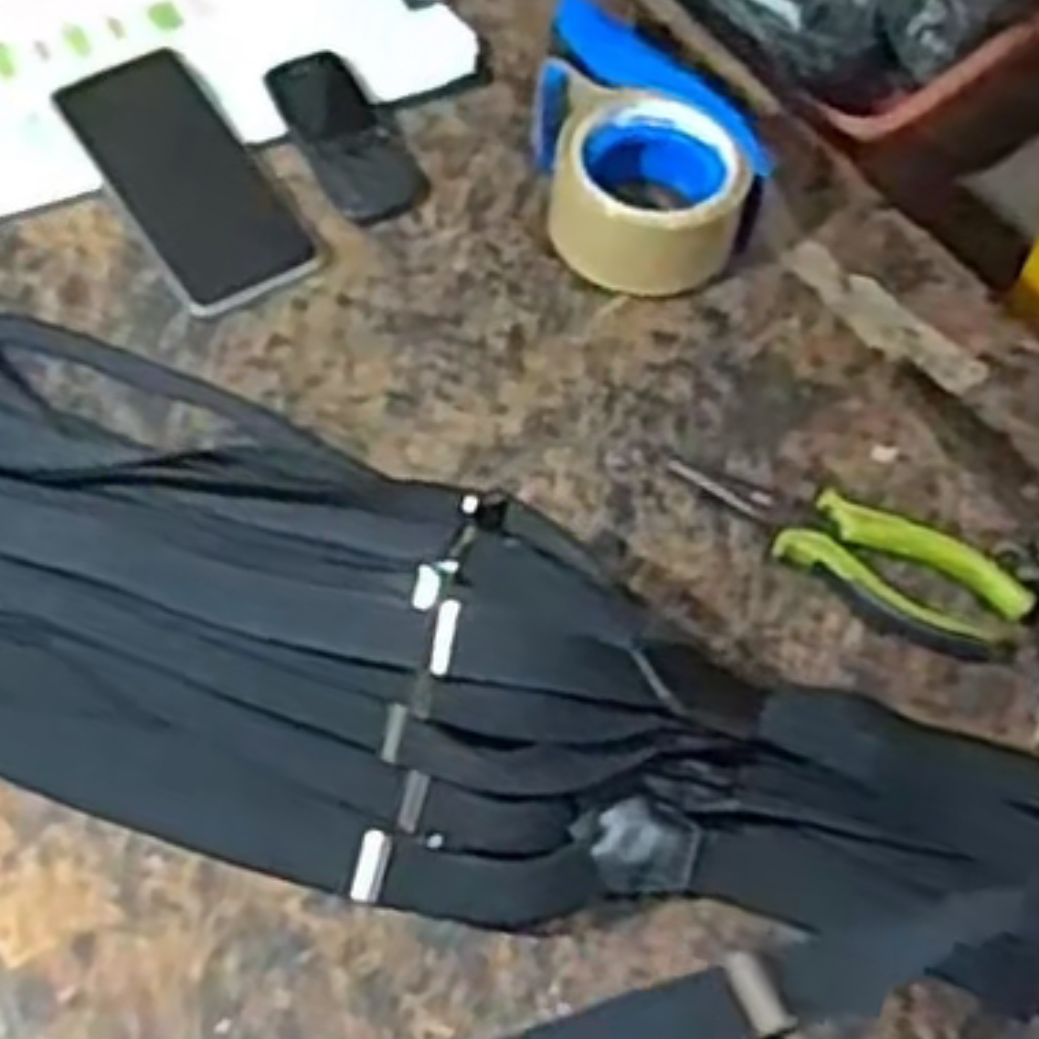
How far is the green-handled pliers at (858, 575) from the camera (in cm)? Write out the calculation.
Edge pixels: (668, 458), (1019, 633)
Actual size parallel to the image plane ≈ 17.6 cm
Size in the image = √((1019 - 668)² + (633 - 458)²) = 392 px
Focal length ≈ 1730 px
Depth = focal length × actual size / size in the image = 1730 × 17.6 / 392 = 77.7 cm
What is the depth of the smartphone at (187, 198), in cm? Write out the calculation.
Edge pixels: (111, 66), (265, 291)
Actual size parallel to the image plane ≈ 14.2 cm
Size in the image = √((265 - 111)² + (291 - 66)²) = 273 px
Depth = focal length × actual size / size in the image = 1730 × 14.2 / 273 = 90.0 cm
